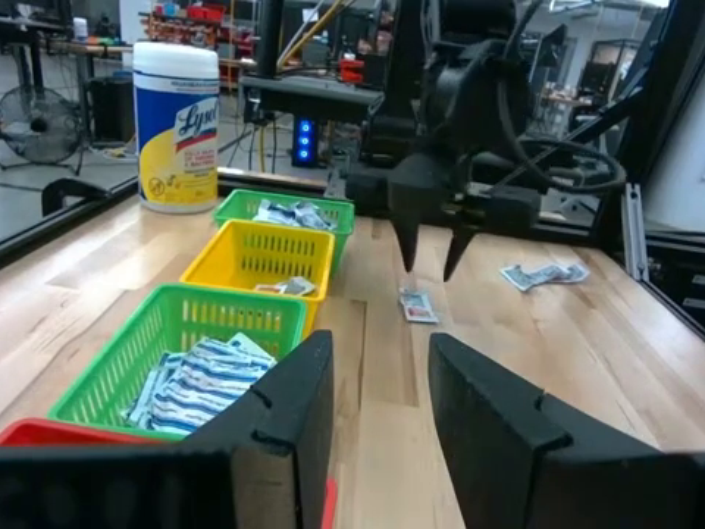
Point <11, 24> sits 2.801 m from the camera.
Point <669, 68> sits 0.655 m from the camera.
Point <157, 306> sits 0.348 m from the camera.
Point <611, 368> sits 0.457 m from the camera.
